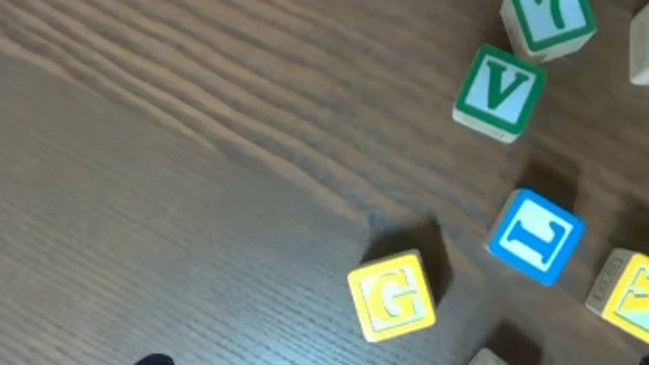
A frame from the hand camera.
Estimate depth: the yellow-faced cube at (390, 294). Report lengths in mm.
255
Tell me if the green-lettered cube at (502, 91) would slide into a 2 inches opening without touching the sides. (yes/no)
yes
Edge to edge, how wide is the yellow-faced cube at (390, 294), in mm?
30
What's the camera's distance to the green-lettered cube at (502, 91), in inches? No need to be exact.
10
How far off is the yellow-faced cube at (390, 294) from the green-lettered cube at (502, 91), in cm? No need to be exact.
10
